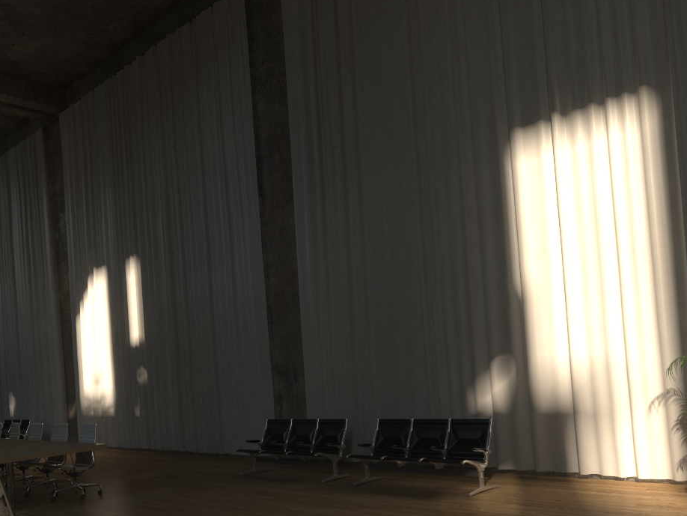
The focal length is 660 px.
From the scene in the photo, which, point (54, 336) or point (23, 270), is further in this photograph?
point (23, 270)

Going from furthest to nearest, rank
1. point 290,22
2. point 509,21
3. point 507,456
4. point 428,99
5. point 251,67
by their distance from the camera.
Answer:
point 251,67
point 290,22
point 428,99
point 509,21
point 507,456

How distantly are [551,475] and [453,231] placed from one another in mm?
3495

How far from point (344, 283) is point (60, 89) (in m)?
11.6

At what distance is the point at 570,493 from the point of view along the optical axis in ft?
22.7

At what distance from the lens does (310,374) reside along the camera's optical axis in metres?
10.9

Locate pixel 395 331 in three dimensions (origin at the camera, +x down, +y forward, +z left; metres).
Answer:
(1.09, 9.71, -0.77)

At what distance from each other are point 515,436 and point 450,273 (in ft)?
7.87

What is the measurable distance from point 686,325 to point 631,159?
1.96m

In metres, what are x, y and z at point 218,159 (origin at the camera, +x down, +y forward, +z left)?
(-1.83, 13.00, 2.37)

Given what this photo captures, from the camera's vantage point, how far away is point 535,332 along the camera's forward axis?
817 centimetres

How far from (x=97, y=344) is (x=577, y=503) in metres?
12.7

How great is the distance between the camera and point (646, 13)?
25.2 feet

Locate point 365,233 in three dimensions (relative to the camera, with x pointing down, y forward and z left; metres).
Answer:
(-0.37, 10.33, -0.34)

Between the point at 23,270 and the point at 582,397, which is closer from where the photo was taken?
the point at 582,397

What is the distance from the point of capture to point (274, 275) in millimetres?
11970

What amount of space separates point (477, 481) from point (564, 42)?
5477 millimetres

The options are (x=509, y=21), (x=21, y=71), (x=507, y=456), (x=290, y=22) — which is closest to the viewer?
(x=507, y=456)

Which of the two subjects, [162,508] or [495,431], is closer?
[162,508]

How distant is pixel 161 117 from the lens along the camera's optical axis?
14.5m

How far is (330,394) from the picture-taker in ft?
34.4

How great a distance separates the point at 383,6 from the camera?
1041 centimetres

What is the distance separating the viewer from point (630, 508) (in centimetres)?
606
